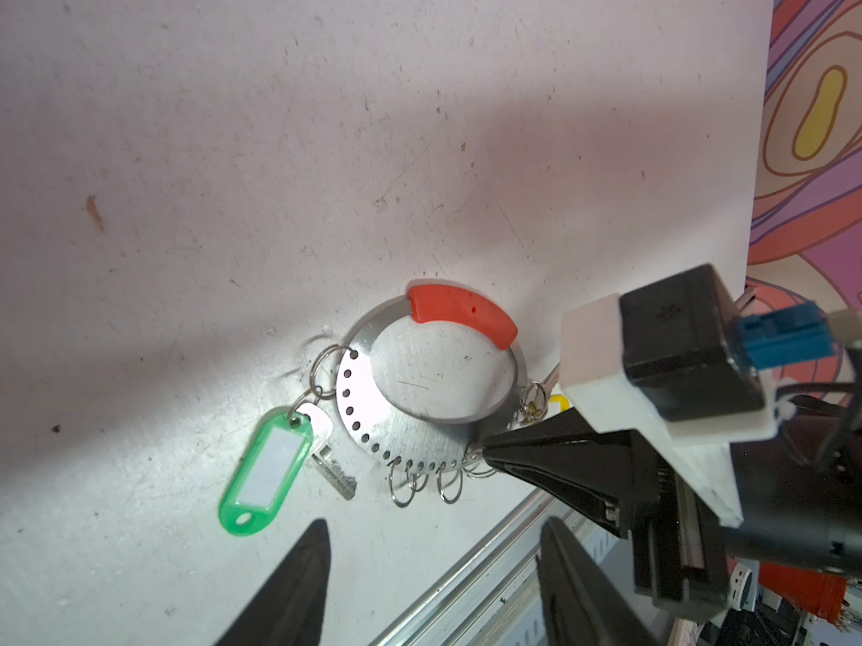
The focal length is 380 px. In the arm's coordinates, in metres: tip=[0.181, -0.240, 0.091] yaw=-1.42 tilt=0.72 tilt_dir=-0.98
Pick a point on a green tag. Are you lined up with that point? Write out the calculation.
Green tag: at (281, 442)
Where the gripper would land if lowered straight down: (307, 431)
Offset right in the image ≈ -0.010 m
Offset up in the image ≈ -0.002 m
Image right, in the arm's axes = (cos(yaw), sin(yaw)) = (cos(-1.42), sin(-1.42)) = (0.150, -0.989)
Image up, in the arm's axes = (-sin(yaw), cos(yaw)) = (0.989, 0.150)
Move = offset right · image right + offset up · image up = -0.010 · (0.150, -0.989) + (-0.002) · (0.989, 0.150) = (-0.003, 0.010) m
New position = tip + move = (0.181, -0.240) + (-0.003, 0.010) = (0.178, -0.230) m
Distance to move = √((-0.003)² + 0.010²) = 0.010 m
Lined up (within 0.02 m)? 0.010 < 0.02, so yes
